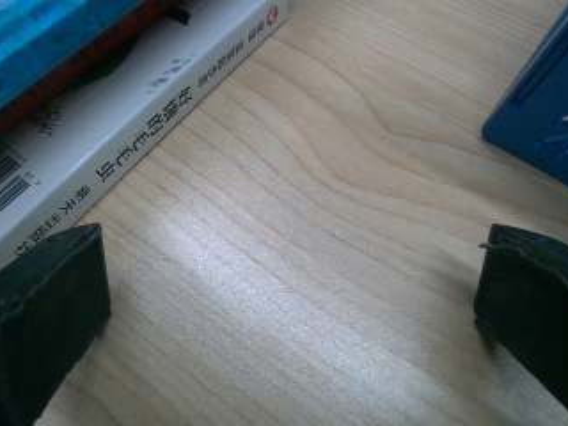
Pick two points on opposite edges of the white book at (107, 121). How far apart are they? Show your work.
Physical size ~ 2.9 cm
Opposite edges: (77, 80), (137, 162)
Apparent size = sqrt((137 - 77)**2 + (162 - 80)**2) = 102 px
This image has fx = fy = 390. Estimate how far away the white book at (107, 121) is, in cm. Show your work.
Depth = focal length * physical size / apparent size = 390 * 2.9 / 102 = 11.1 cm
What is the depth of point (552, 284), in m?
0.07
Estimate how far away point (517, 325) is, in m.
0.07
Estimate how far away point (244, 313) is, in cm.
9.9
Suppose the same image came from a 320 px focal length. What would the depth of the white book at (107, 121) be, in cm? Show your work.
Depth = focal length * physical size / apparent size = 320 * 2.9 / 102 = 9.1 cm
